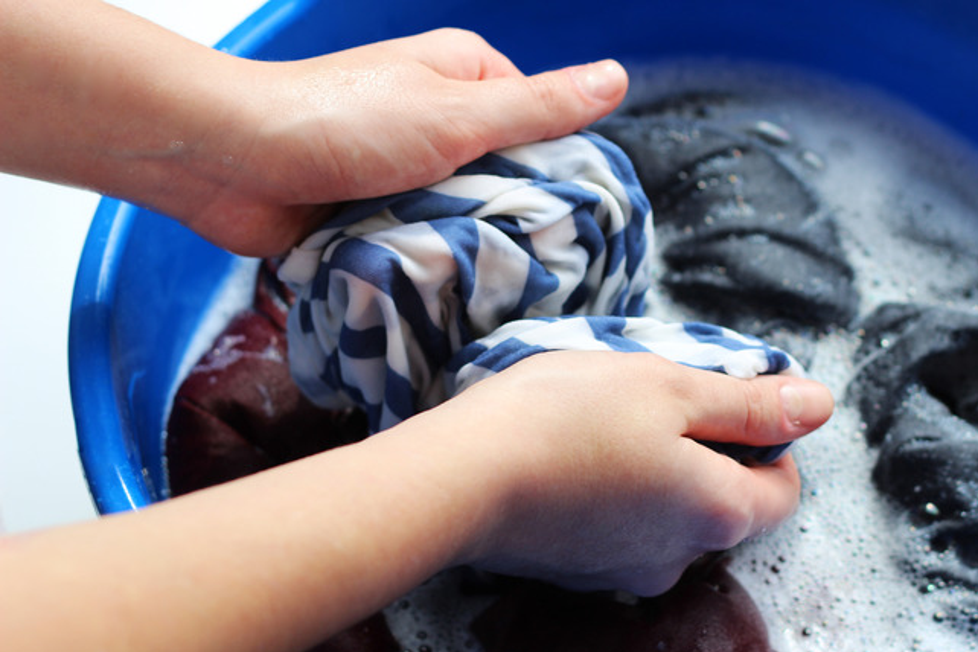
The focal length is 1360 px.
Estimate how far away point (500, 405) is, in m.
0.489
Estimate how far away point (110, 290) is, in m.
0.595
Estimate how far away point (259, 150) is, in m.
0.553
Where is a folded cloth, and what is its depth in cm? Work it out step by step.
Position in the image: (485, 284)
Endpoints: (293, 311), (782, 352)
Apparent size = √((782 - 293)² + (352 - 311)²) = 491 px
Physical size ≈ 20.0 cm
Distance = focal length × physical size / apparent size = 1360 × 20.0 / 491 = 55.4 cm
